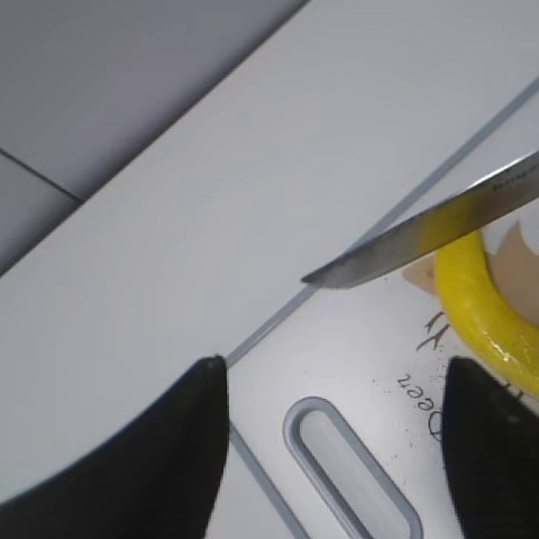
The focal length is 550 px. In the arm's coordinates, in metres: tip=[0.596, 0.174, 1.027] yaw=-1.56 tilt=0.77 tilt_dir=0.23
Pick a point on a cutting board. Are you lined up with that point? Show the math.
Cutting board: pixel (349, 370)
Where the gripper would land, going straight down: (409, 454)
Error right in the picture ≈ -0.036 m
Error up in the picture ≈ 0.052 m
Picture right, in the arm's axes = (cos(yaw), sin(yaw)) = (cos(-1.56), sin(-1.56)) = (0.011, -1.000)
Picture up, in the arm's axes = (-sin(yaw), cos(yaw)) = (1.000, 0.011)
Move = error right × picture right + error up × picture up = -0.036 × (0.011, -1.000) + 0.052 × (1.000, 0.011) = (0.052, 0.037) m
New position = tip + move = (0.596, 0.174) + (0.052, 0.037) = (0.648, 0.211) m
Distance to move = √(0.052² + 0.037²) = 0.064 m
Lined up (within 0.02 m)? 0.064 ≥ 0.02, so no
